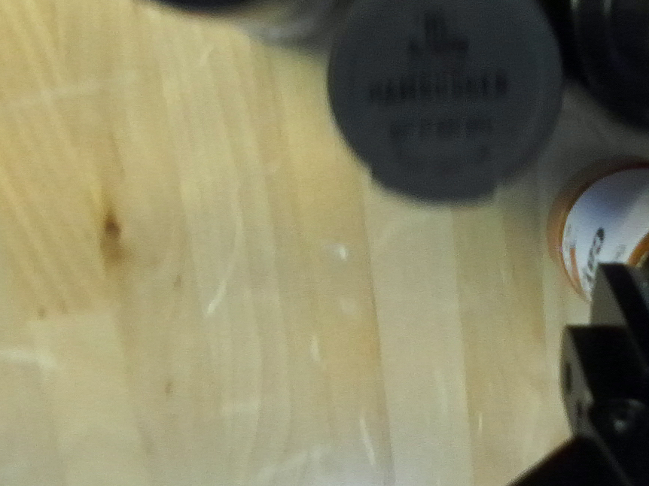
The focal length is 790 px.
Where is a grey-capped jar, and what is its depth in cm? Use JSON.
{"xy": [444, 76], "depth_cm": 13.5}
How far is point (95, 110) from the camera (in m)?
0.24
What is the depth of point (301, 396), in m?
0.27
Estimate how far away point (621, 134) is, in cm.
25.4
